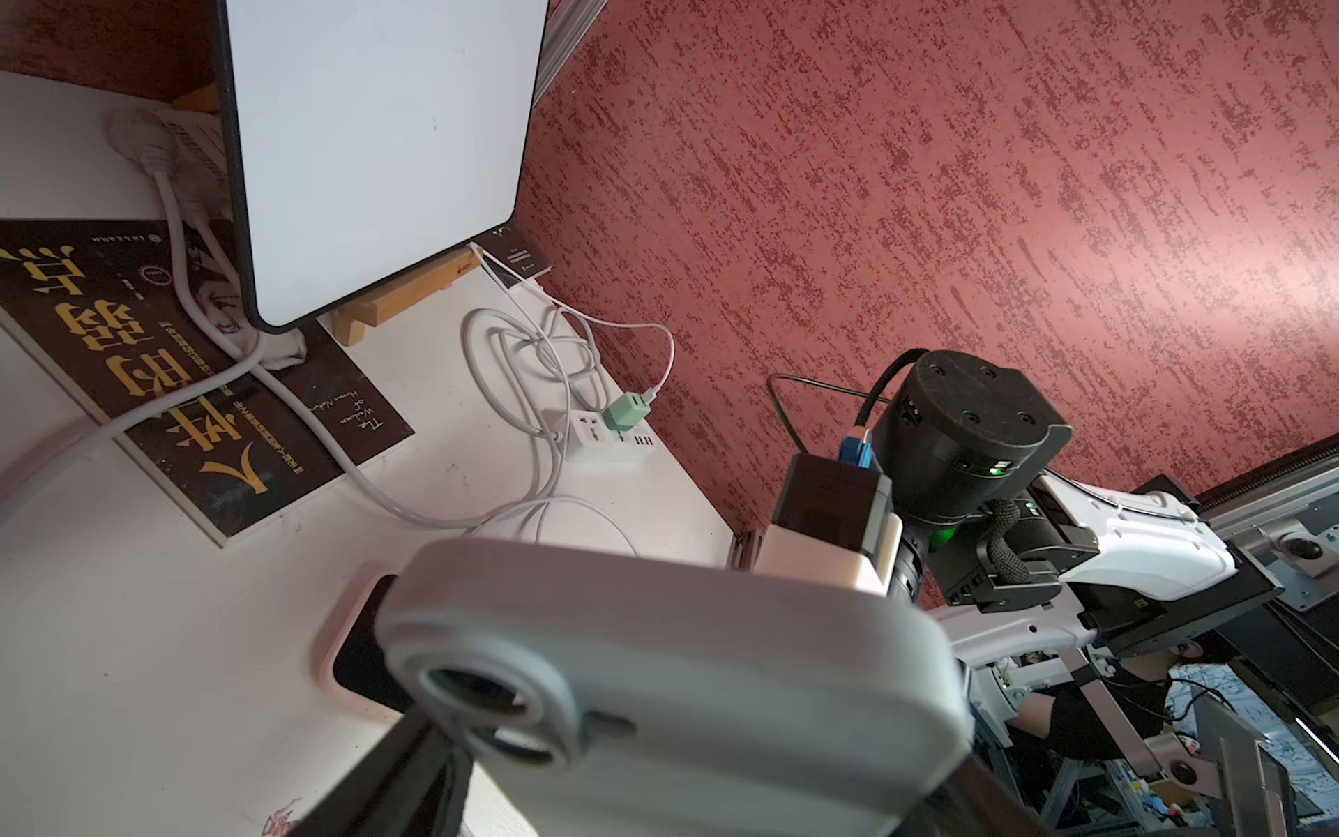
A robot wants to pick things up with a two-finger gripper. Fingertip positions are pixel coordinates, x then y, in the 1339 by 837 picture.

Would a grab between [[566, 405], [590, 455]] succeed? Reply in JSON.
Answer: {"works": false, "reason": "off_balance"}

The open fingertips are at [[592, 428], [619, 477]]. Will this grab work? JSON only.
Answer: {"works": false, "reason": "slips"}

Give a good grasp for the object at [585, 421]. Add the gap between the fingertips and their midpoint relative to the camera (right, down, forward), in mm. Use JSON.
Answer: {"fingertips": [[630, 384], [653, 430]], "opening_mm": 66, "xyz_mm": [-29, -10, 595]}

